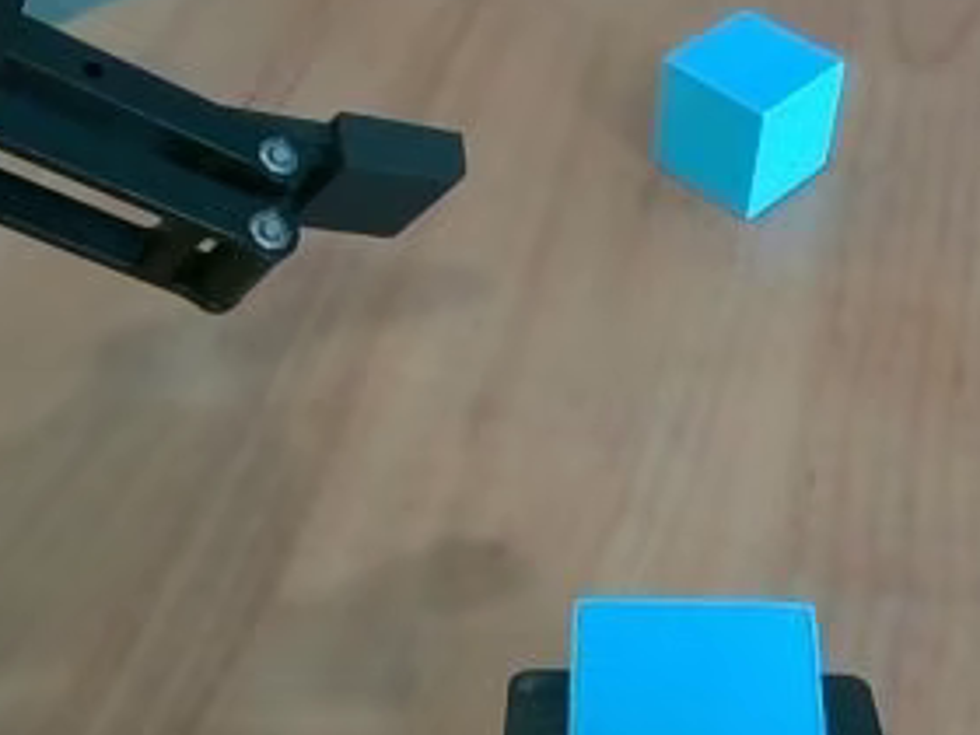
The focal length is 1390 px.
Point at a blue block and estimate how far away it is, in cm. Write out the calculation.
Position in the image: (750, 89)
Endpoints: (705, 191), (788, 33)
Apparent span = √((788 - 705)² + (191 - 33)²) = 178 px
Real span ≈ 4.1 cm
Depth = focal length · real span / apparent span = 1390 · 4.1 / 178 = 32.0 cm
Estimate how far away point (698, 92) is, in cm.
30.9
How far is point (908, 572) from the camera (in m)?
0.255
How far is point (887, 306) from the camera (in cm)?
30.3
